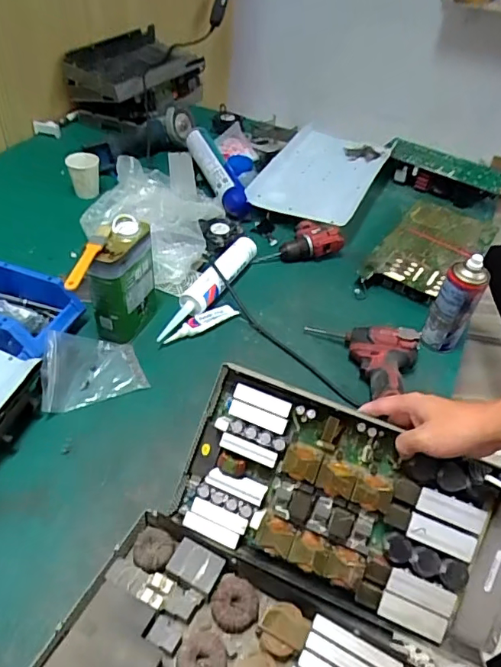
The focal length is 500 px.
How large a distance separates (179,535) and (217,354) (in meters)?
0.332

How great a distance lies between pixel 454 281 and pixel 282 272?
35.0cm

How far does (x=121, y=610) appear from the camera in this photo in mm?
531

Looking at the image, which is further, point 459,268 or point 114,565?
point 459,268

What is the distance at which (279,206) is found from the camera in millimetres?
1127

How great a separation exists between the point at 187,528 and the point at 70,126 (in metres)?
1.178

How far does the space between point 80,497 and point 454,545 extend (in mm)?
458

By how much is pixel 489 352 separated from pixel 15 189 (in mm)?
1721

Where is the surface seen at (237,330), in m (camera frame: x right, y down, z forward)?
(-0.024, -0.006, 0.905)

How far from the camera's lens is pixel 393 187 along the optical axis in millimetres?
1267

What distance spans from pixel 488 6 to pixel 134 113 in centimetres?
167.9

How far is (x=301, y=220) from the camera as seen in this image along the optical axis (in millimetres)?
1101

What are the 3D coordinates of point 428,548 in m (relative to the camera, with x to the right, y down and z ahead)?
(0.194, 0.235, 0.547)

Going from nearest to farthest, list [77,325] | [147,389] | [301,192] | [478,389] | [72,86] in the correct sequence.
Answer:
[147,389] → [77,325] → [301,192] → [72,86] → [478,389]

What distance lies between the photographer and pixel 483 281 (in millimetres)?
803

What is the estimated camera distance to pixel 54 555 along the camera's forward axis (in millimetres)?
607

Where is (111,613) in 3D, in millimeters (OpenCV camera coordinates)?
(-146, 294, 527)

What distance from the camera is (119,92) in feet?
4.251

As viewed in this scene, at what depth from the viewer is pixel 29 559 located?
1.969 ft

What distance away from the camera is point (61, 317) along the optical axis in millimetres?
847

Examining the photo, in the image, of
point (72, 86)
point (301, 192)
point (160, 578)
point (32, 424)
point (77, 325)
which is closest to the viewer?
point (160, 578)

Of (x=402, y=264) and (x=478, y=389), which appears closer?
(x=402, y=264)
